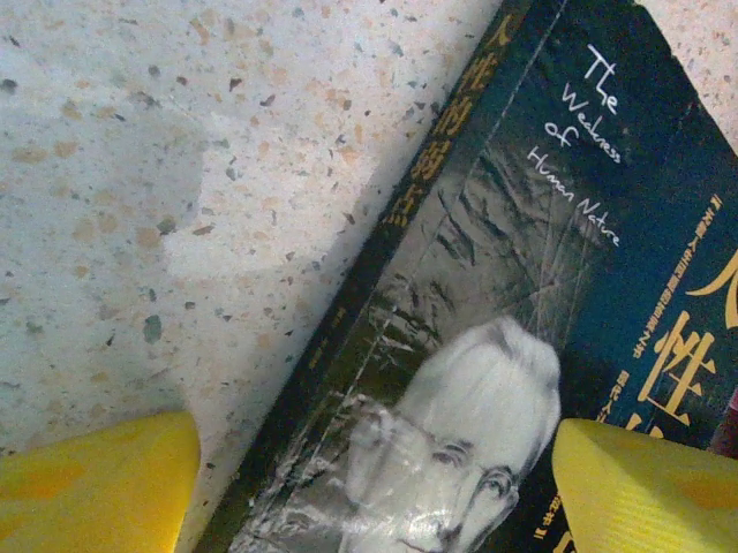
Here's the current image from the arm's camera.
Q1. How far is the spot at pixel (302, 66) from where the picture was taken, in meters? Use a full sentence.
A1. The estimated depth of the spot at pixel (302, 66) from the camera is 0.09 m.

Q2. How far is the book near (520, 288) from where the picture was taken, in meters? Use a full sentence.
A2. The estimated depth of the book near (520, 288) from the camera is 0.11 m.

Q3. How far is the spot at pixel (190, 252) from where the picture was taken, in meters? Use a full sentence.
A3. The estimated depth of the spot at pixel (190, 252) from the camera is 0.09 m.

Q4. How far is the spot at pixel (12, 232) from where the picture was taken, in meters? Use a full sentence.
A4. The estimated depth of the spot at pixel (12, 232) from the camera is 0.07 m.

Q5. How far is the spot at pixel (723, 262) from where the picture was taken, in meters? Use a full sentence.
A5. The estimated depth of the spot at pixel (723, 262) from the camera is 0.15 m.

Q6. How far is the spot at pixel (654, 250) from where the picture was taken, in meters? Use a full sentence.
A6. The estimated depth of the spot at pixel (654, 250) from the camera is 0.13 m.

